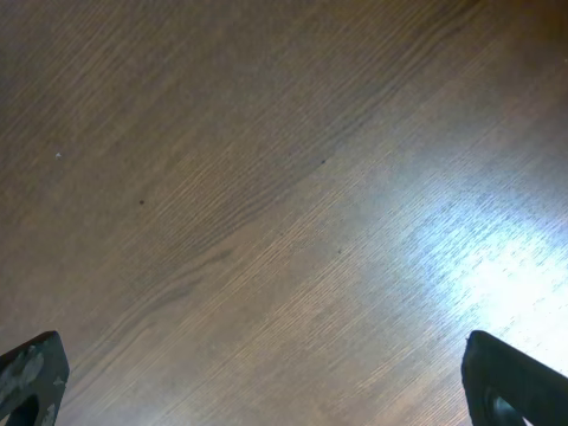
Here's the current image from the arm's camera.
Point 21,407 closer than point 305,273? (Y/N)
Y
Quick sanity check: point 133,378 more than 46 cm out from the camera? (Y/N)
N
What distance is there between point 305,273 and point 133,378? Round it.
approximately 19 cm
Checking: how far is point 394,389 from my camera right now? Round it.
approximately 38 cm
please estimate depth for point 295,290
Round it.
approximately 35 cm
